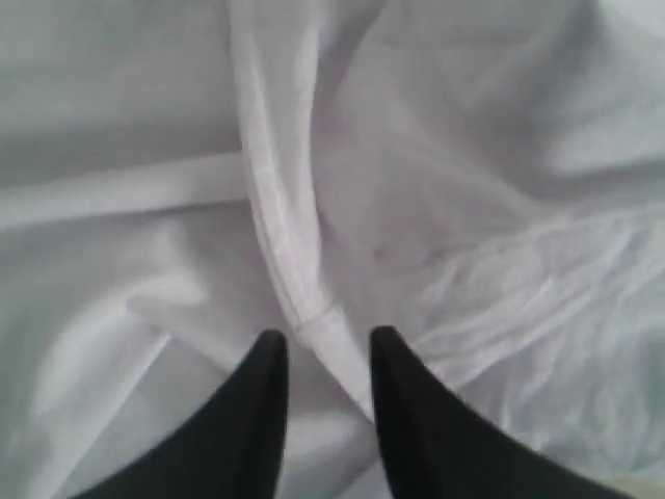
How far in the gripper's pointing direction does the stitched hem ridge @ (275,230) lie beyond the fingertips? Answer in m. 0.10 metres
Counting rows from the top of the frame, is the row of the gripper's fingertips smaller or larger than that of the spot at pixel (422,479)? smaller
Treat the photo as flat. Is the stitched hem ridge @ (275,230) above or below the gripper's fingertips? above
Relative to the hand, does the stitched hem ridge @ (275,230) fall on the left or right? left
